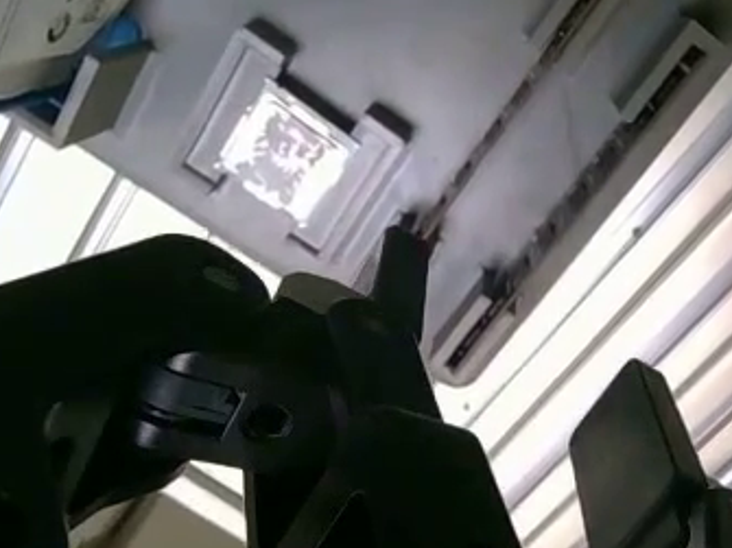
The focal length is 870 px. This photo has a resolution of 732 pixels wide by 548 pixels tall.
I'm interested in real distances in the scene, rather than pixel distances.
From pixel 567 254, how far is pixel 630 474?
7.28 inches

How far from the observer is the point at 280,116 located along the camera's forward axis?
11.85 inches

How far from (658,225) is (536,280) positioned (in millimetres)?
48

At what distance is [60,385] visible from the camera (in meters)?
0.085

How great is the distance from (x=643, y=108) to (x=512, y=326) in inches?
3.79

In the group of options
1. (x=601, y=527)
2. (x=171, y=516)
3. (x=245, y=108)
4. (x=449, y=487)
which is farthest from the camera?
(x=171, y=516)

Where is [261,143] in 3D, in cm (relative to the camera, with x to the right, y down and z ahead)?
(-3.4, -4.4, 30.5)

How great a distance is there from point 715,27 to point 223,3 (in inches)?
6.31

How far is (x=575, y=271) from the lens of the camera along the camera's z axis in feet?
1.044

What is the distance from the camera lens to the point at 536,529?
361mm

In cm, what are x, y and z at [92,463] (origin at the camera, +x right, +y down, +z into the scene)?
(-2.8, 2.0, 9.1)

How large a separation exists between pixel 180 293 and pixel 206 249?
11mm

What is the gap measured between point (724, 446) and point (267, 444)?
280 millimetres

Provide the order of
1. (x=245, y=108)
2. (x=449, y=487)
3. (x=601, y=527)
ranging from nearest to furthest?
(x=449, y=487) → (x=601, y=527) → (x=245, y=108)

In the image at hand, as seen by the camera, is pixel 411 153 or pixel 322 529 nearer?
pixel 322 529

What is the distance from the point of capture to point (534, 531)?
36.1 centimetres

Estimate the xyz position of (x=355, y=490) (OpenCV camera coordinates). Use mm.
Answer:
(-1, 22, 86)

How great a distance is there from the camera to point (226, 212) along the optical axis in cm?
32.6

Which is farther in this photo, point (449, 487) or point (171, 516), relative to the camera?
point (171, 516)

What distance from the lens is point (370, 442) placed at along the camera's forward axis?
9.0cm

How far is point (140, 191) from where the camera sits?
0.338m

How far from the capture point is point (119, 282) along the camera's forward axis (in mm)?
102

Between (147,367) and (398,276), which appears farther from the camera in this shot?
(398,276)
